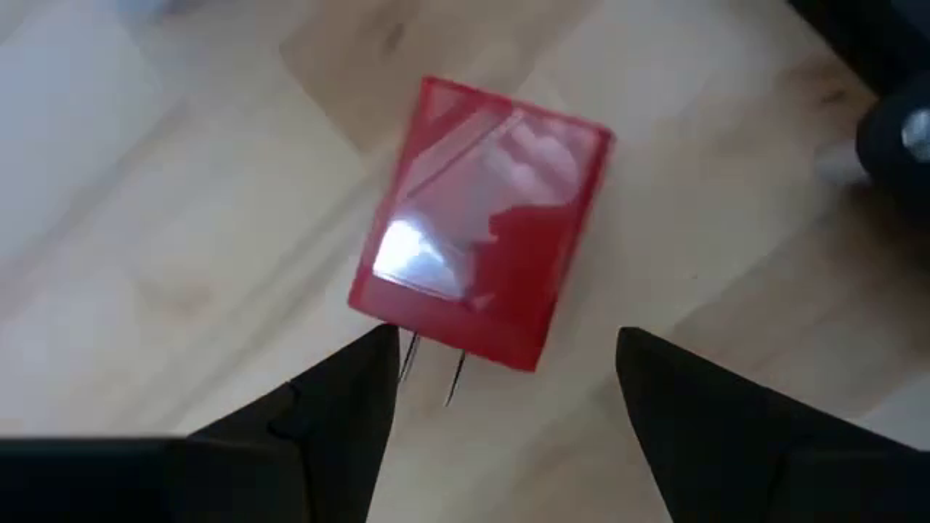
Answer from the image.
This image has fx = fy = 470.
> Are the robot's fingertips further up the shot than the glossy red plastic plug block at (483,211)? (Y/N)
N.
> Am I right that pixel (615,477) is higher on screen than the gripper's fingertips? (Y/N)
N.
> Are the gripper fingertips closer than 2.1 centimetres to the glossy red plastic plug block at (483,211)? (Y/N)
N.
